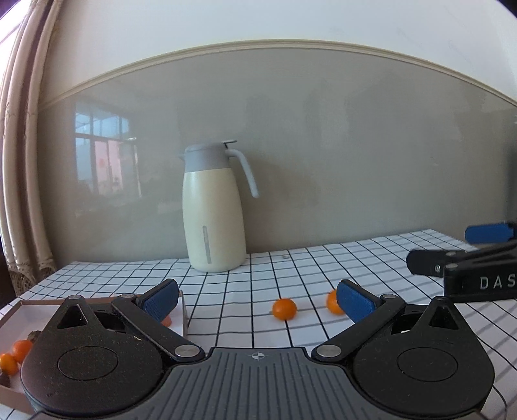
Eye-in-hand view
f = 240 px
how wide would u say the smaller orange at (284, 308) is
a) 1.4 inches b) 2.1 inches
a
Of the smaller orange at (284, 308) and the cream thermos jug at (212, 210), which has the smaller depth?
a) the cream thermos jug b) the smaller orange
b
